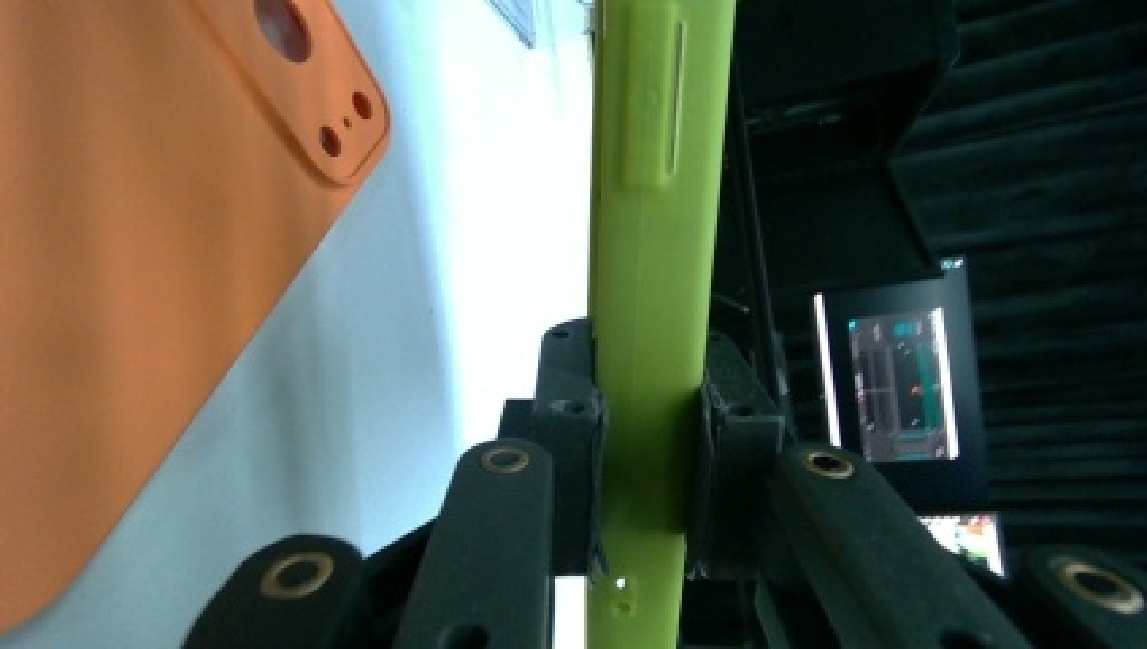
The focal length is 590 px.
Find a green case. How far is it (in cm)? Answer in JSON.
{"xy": [664, 36], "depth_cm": 7.0}
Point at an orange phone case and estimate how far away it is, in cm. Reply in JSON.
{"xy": [196, 117], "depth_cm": 11.5}
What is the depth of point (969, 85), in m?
1.373
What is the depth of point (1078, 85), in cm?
131.3
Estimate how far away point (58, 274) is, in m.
0.090
